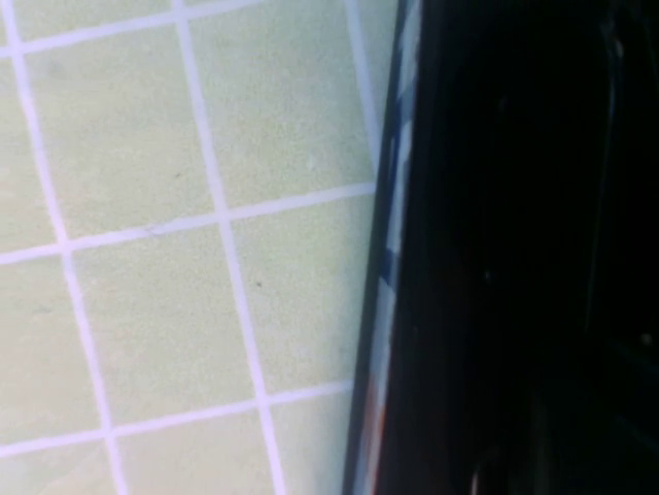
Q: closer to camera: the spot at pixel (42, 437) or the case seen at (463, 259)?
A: the case seen at (463, 259)
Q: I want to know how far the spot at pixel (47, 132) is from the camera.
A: 6.1 inches
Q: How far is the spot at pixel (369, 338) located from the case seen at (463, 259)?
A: 1.3 inches
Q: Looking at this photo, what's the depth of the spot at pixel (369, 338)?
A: 6.2 inches
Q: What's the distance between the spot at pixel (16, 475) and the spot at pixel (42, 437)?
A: 0.5 inches
